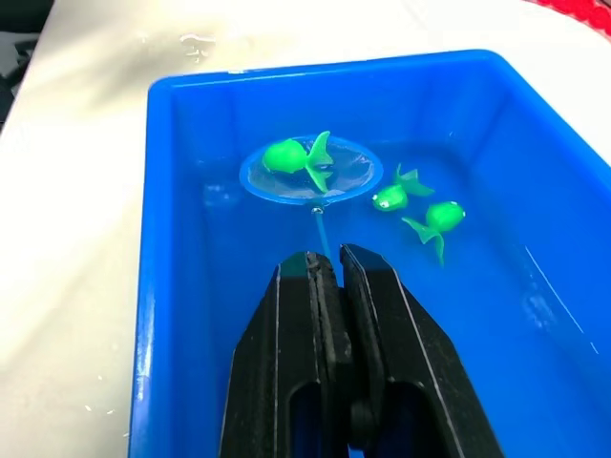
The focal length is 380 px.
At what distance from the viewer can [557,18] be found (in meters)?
0.437

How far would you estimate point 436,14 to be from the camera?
0.430 metres

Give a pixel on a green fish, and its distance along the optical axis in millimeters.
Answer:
[295,156], 205 millimeters

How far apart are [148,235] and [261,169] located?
84mm

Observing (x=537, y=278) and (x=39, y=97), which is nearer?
(x=537, y=278)

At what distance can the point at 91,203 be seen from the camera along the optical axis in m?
0.247

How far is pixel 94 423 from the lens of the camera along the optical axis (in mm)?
171

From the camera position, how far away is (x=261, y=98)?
0.210 meters

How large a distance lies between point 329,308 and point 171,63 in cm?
35.8

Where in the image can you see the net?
(311,172)

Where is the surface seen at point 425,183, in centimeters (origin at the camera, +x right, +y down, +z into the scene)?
(7.7, -2.7, 24.0)

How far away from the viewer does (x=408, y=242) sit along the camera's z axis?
0.693 feet

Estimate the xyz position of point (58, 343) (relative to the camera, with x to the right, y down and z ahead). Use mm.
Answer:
(-129, 62, 193)

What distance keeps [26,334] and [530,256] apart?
0.911 feet

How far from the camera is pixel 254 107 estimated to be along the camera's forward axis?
21.3 centimetres

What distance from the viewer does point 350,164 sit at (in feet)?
0.682

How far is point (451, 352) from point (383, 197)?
158mm

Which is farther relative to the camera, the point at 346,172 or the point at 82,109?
the point at 82,109

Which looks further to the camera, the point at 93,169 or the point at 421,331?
the point at 93,169
